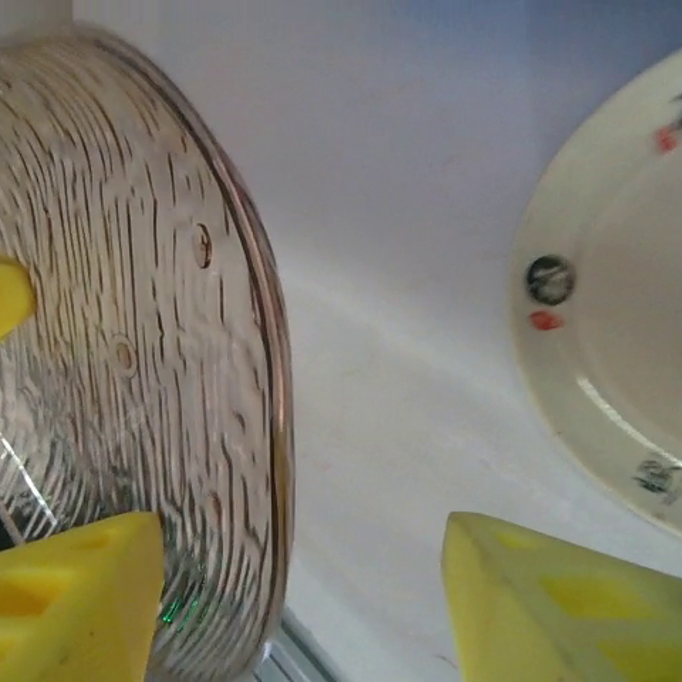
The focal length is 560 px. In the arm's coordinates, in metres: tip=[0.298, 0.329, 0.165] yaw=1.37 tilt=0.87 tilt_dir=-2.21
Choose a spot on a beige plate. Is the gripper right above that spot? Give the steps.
Beige plate: at (634, 255)
Going straight down, the gripper lands at: (607, 401)
Offset right in the image ≈ 0.004 m
Offset up in the image ≈ 0.050 m
Image right, in the arm's axes = (cos(yaw), sin(yaw)) = (cos(1.37), sin(1.37)) = (0.199, 0.980)
Image up, in the arm's axes = (-sin(yaw), cos(yaw)) = (-0.980, 0.199)
Move = offset right × image right + offset up × image up = 0.004 × (0.199, 0.980) + 0.050 × (-0.980, 0.199) = (-0.048, 0.014) m
Target = tip + move = (0.298, 0.329) + (-0.048, 0.014) = (0.250, 0.343) m
Length of the move = √((-0.048)² + 0.014²) = 0.050 m
Lined up (within 0.02 m)? 0.050 ≥ 0.02, so no
